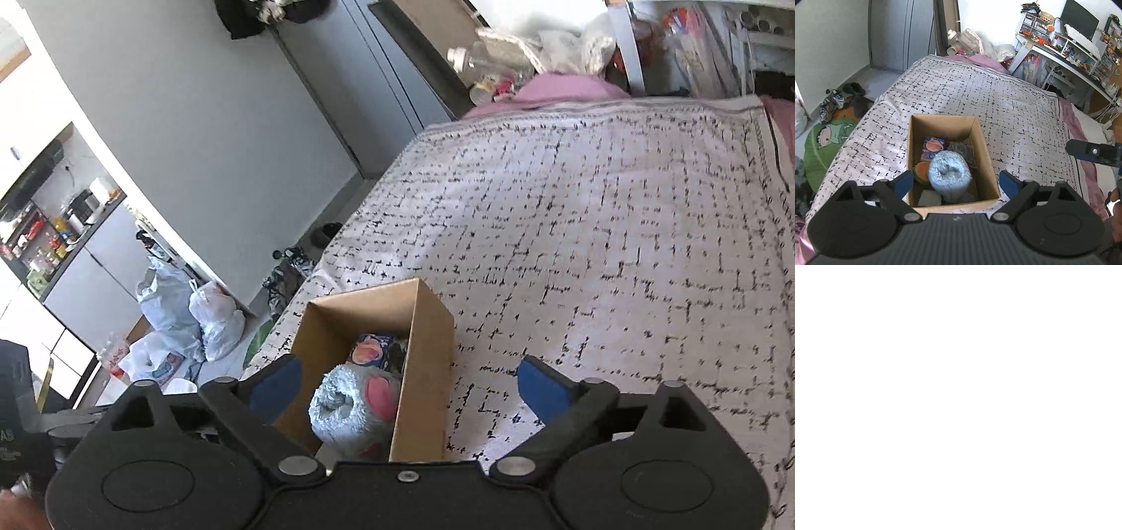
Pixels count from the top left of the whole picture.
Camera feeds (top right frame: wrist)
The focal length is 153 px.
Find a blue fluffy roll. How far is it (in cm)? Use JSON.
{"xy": [949, 173], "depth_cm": 27.0}
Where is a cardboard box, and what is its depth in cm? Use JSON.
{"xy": [984, 155], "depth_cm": 30.5}
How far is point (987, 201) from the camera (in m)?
0.227
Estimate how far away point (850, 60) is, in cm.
107.3
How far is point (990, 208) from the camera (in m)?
0.309
